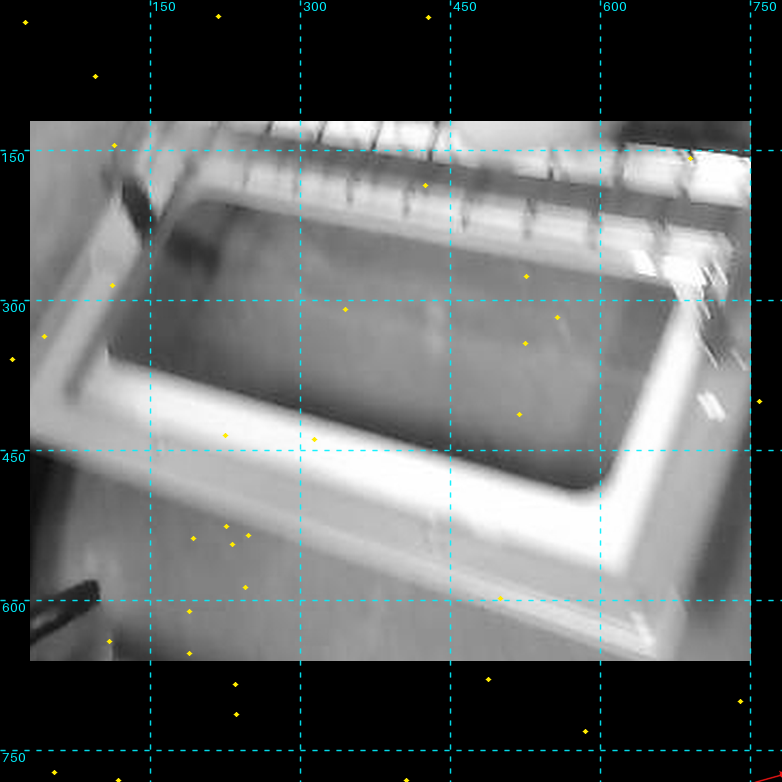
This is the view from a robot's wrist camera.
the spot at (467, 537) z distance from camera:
0.331 m
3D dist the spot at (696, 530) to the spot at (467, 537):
0.076 m
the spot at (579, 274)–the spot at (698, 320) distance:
0.077 m
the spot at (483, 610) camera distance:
0.361 m
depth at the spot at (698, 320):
0.335 m
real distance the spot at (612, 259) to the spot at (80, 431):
0.223 m
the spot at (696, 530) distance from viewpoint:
0.303 m
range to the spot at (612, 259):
0.366 m
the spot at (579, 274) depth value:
0.402 m
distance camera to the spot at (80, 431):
0.403 m
